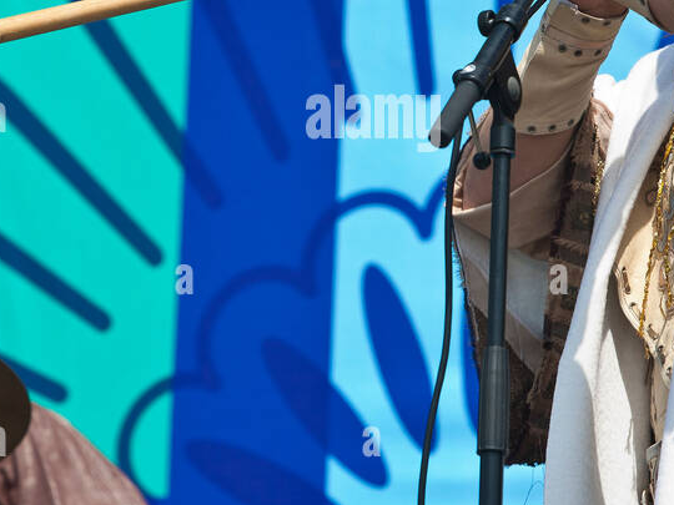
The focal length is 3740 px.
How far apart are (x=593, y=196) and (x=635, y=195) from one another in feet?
1.01

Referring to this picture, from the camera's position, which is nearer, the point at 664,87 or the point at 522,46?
the point at 664,87

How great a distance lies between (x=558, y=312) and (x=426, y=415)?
1880mm

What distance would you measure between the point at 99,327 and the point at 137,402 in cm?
21

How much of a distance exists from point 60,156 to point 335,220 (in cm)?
71

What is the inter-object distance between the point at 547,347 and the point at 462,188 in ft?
0.83

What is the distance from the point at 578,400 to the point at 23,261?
3200mm

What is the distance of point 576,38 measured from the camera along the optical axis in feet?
15.7

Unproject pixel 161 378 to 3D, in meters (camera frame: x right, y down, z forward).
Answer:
(-0.35, 0.25, 7.47)

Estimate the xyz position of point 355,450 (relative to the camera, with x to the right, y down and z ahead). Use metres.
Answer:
(0.03, 0.38, 7.09)

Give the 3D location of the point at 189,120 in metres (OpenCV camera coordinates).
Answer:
(-0.30, -0.27, 7.66)

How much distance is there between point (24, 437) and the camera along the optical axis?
20.8 ft

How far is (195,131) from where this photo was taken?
25.1 ft

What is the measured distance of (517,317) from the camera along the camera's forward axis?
521 centimetres

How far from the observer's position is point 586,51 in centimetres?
482

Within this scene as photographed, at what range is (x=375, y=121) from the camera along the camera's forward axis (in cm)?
743

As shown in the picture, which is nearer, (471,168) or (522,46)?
(471,168)

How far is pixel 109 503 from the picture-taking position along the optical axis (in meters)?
6.57

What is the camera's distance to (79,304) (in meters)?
7.63

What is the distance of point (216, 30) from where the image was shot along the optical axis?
25.4 ft
